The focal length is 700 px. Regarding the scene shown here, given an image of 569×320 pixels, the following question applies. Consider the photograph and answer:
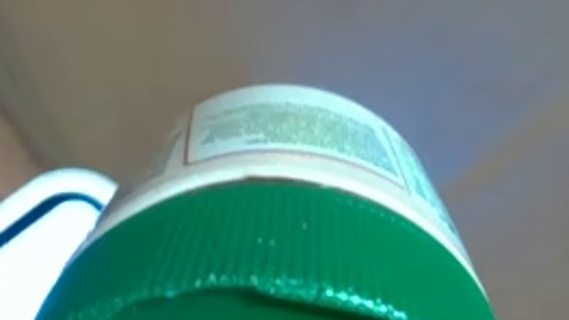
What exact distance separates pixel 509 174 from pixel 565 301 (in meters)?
0.047

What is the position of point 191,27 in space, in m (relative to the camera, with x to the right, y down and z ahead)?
(-0.039, -0.056, 0.293)

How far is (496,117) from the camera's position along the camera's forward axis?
0.228 m

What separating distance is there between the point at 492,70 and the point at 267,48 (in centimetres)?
9.0

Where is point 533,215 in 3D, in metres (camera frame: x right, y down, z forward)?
(0.082, 0.018, 0.232)

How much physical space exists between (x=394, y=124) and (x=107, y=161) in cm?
16.8

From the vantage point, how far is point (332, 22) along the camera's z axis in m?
0.252

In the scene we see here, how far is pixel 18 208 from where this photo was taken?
25.1 centimetres

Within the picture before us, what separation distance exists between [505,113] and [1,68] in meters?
0.277

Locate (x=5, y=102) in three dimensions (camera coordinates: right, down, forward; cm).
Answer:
(-15.1, -3.1, 37.8)

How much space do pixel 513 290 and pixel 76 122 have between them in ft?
0.754

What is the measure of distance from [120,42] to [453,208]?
17.0cm

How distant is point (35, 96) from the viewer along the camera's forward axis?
0.375m

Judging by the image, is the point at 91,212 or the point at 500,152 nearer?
the point at 500,152

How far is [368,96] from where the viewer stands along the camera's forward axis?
253 millimetres

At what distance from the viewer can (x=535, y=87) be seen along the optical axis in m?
0.217

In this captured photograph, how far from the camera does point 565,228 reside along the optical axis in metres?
0.227

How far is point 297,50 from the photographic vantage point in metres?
0.265

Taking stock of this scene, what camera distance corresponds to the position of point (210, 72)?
296mm
